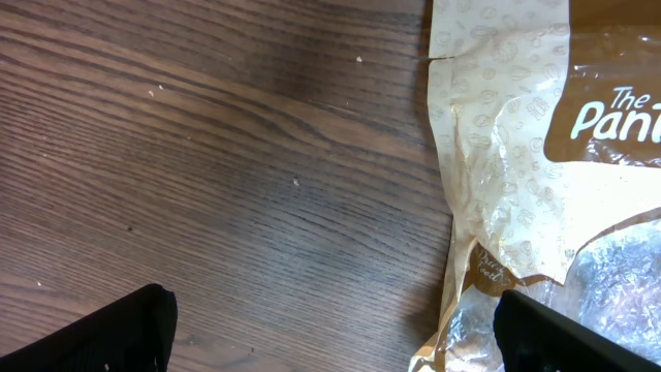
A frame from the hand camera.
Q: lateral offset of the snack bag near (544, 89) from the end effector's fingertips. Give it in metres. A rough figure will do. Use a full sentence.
Lining my fingers up with the snack bag near (544, 89) takes a sideways move of 0.07 metres right.
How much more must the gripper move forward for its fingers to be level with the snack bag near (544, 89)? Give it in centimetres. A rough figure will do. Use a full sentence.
To be level with the snack bag near (544, 89), the gripper must still advance 4 centimetres.
